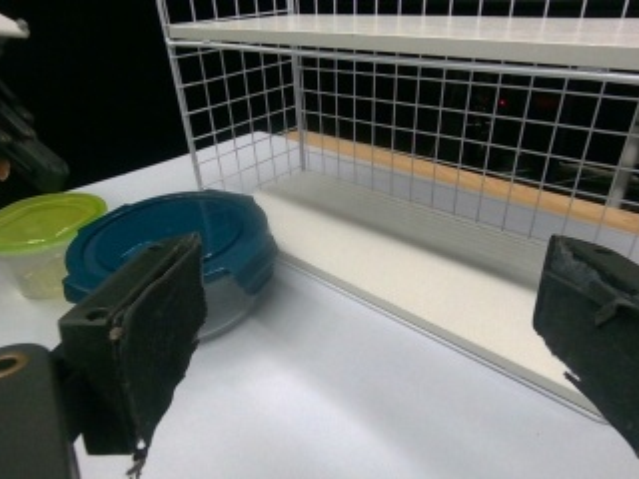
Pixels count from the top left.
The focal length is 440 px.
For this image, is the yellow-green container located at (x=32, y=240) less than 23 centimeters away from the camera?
No
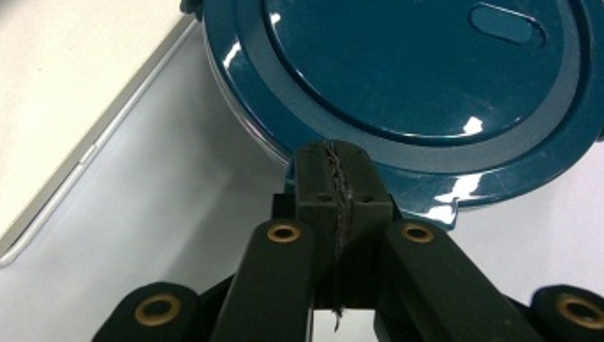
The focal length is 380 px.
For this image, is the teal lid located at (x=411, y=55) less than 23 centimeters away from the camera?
Yes
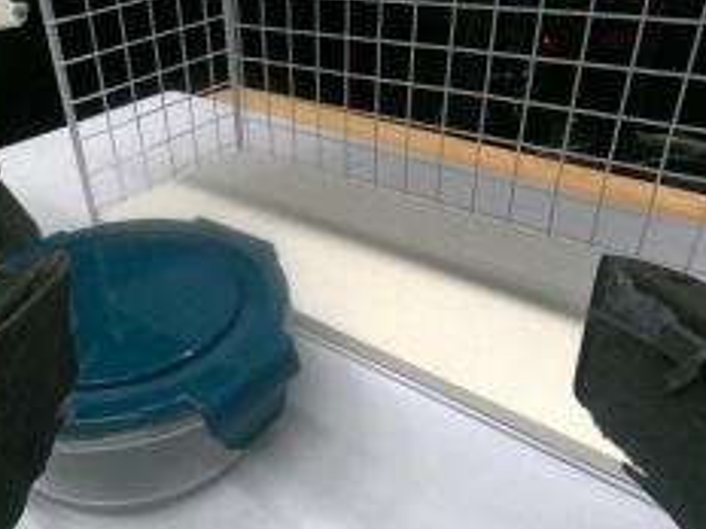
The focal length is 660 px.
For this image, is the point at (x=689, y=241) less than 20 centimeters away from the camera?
No
